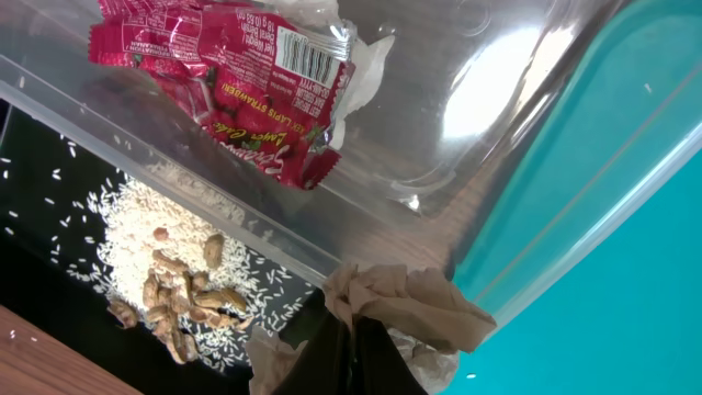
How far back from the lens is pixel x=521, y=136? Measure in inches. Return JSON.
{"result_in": 7.9}
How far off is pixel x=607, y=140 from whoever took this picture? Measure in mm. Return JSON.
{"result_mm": 196}
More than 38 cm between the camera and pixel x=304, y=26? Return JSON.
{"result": false}
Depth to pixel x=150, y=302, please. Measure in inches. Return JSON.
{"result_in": 10.5}
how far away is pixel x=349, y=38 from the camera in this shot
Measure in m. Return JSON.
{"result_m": 0.146}
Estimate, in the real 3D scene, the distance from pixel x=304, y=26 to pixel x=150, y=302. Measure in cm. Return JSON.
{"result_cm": 23.1}
